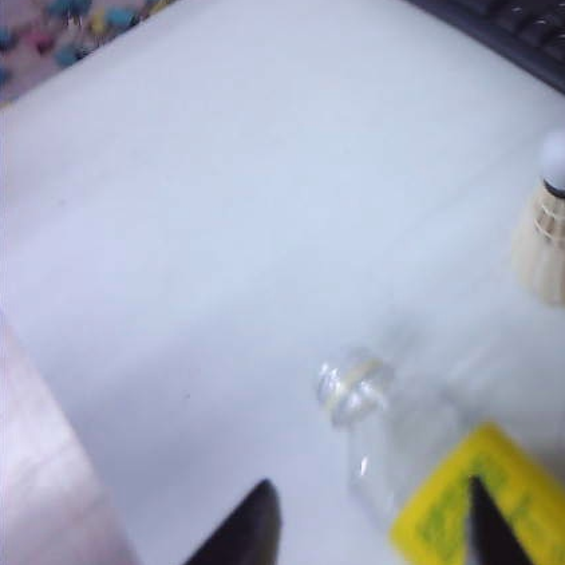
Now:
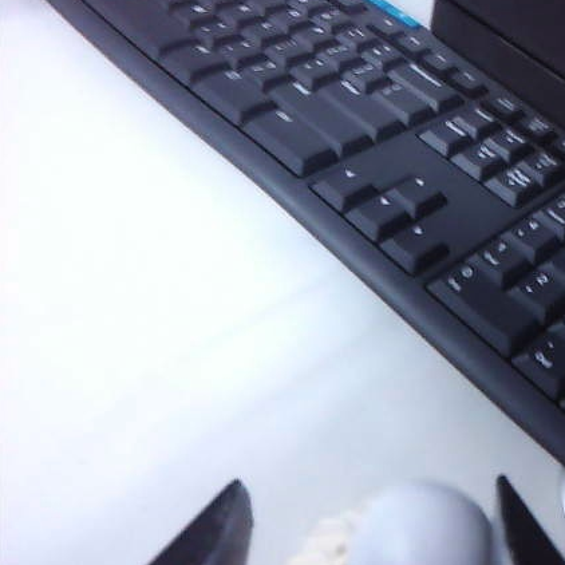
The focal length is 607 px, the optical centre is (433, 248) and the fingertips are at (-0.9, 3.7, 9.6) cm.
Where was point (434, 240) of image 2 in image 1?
out of view
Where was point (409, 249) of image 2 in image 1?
[560, 48]
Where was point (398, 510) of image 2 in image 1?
[554, 137]
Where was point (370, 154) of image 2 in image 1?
out of view
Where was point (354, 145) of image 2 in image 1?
out of view
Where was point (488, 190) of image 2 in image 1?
out of view
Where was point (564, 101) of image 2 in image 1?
out of view
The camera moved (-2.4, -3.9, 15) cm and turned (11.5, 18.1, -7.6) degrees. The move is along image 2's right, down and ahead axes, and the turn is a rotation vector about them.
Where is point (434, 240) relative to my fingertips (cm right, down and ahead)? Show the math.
Same point in image 1: out of view, so can't triangulate
Estimated depth ≈ 22.1 cm
Right of the camera = (x - centre x) × depth / focal length = (434 - 433) × 22.1 / 607 = 0.0 cm
Down from the camera = (y - centre y) × depth / focal length = (240 - 248) × 22.1 / 607 = -0.3 cm
Offset = (right, down, depth) - fingertips = (0.0, -0.3, 22.1) - (-0.9, 3.7, 9.6) = (0.9, -4.0, 12.5) cm
Would closing now pinch that exact spot? no
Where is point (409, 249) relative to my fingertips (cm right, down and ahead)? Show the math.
Same point in image 1: (560, 48)
Lens distortion: small
Without the rotation = (560, 48) rotated by (-11.5, -18.1, 7.6) degrees = (381, 184)
Disparity in y = 184 - 249 = -65 px
Pixels from centre = 184 - 248 = -64 px
Depth = (focal length × move down - pixels from centre × move ahead) / disparity = (607 × (-3.9) - (-64) × 15) / (-65) = (-2367.3 - (-960)) / (-65) = -1407.3 / (-65) = 21.7 cm
Right of the camera = (x - centre x) × depth / focal length = (409 - 433) × 21.7 / 607 = -0.9 cm
Down from the camera = (y - centre y) × depth / focal length = (249 - 248) × 21.7 / 607 = 0.0 cm
Offset = (right, down, depth) - fingertips = (-0.9, 0.0, 21.7) - (-0.9, 3.7, 9.6) = (0.0, -3.7, 12.1) cm
Would closing now pinch that exact spot? no
